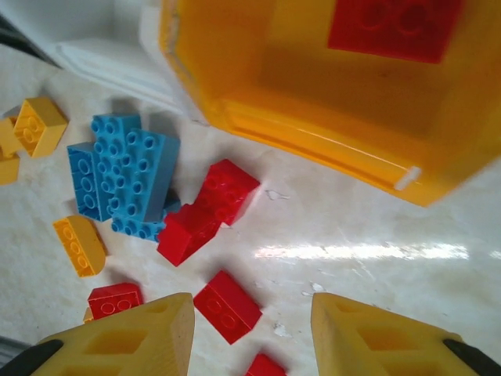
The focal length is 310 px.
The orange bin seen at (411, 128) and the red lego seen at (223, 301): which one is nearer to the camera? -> orange bin
